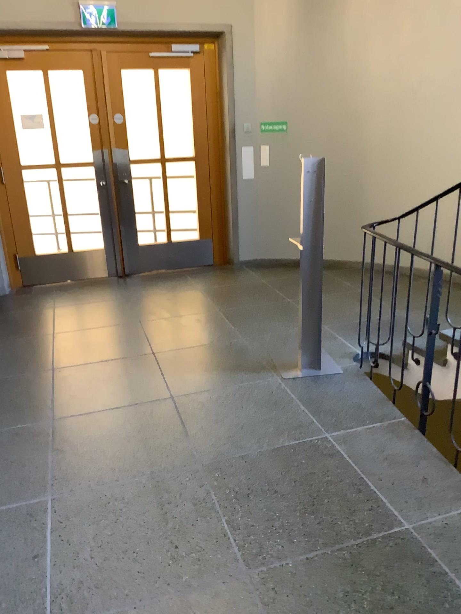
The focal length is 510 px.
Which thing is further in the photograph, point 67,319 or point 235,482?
point 67,319

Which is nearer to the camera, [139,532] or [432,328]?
[139,532]

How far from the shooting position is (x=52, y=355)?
3.71 meters

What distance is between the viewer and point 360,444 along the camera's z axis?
101 inches

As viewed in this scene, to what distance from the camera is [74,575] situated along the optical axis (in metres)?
1.87

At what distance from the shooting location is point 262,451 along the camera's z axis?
255 centimetres

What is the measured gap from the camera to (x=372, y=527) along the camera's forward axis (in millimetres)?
2041

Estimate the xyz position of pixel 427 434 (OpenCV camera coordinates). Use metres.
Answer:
(1.00, 0.68, 2.59)

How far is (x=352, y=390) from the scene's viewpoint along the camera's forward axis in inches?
122

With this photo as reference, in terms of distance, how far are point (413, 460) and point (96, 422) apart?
5.46ft

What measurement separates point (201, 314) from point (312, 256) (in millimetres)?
1490

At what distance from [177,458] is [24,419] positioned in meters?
0.99

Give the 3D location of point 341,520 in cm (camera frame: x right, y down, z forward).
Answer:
(45, 90, 208)

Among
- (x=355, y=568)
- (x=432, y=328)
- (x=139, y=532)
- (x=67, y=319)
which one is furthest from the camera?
(x=67, y=319)

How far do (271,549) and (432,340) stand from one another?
4.11 feet

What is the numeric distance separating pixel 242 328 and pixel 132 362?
37.2 inches

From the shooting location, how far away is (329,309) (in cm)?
431

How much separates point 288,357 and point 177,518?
1.63 metres

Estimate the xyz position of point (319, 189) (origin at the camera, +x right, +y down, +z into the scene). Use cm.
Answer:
(54, -67, 309)

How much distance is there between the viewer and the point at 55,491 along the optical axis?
2.29 m

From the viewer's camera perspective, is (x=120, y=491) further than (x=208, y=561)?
Yes

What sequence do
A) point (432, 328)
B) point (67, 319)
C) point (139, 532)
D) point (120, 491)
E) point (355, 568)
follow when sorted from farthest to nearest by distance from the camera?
point (67, 319)
point (432, 328)
point (120, 491)
point (139, 532)
point (355, 568)

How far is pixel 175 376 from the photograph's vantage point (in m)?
3.33
